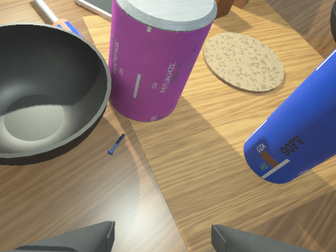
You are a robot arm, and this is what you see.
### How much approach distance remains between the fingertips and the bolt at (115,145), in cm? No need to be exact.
Around 8 centimetres forward.

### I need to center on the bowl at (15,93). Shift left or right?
Going by the photo, left.

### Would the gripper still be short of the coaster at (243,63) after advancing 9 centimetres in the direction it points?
yep

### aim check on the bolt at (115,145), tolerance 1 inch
nope

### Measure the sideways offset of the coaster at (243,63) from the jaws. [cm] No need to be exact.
That's 11 centimetres to the right.

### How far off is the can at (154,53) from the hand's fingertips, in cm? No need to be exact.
11 centimetres, roughly.

